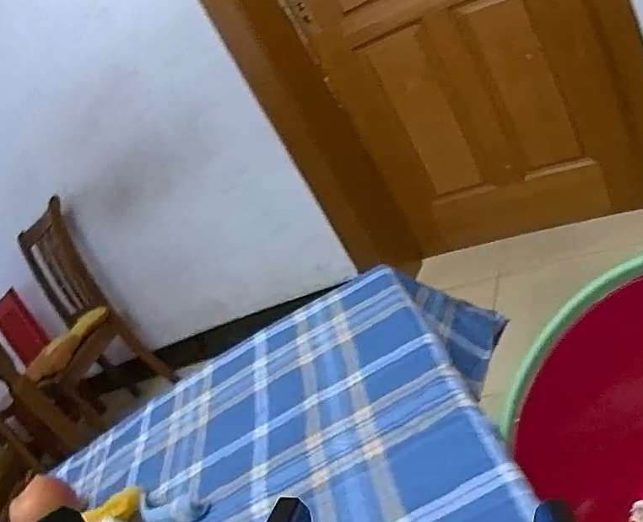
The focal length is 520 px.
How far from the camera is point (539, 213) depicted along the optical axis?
4.960ft

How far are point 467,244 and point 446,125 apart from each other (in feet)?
1.362

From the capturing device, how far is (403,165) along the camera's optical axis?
63.87 inches

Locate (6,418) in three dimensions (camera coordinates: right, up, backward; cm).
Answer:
(-151.7, -62.2, -205.3)

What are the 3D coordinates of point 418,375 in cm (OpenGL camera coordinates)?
(6.4, -7.6, -33.6)

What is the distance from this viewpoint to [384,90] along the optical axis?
1515 mm

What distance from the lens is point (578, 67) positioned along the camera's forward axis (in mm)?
1241

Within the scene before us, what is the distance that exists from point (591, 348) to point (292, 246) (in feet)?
4.443

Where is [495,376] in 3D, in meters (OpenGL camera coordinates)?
(0.390, -0.256, -1.106)

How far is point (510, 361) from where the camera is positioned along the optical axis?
1.122 m

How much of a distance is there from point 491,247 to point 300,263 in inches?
23.97

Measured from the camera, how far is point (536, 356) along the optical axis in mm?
325

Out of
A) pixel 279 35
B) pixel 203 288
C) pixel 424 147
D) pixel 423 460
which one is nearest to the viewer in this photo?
pixel 423 460

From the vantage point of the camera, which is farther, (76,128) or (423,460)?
(76,128)

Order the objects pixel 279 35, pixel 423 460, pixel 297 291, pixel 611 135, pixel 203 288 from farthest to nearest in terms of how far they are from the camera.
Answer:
pixel 203 288 > pixel 297 291 > pixel 279 35 > pixel 611 135 > pixel 423 460

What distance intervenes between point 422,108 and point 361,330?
1216 millimetres

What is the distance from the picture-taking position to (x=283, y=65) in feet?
4.593

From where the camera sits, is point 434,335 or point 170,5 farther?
point 170,5

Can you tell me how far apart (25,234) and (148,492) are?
6.458 ft

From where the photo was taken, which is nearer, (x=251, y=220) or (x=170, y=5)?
(x=170, y=5)

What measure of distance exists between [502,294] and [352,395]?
1107 millimetres

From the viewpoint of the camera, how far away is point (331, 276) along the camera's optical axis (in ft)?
5.464

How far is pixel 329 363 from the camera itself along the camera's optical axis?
1.363 ft
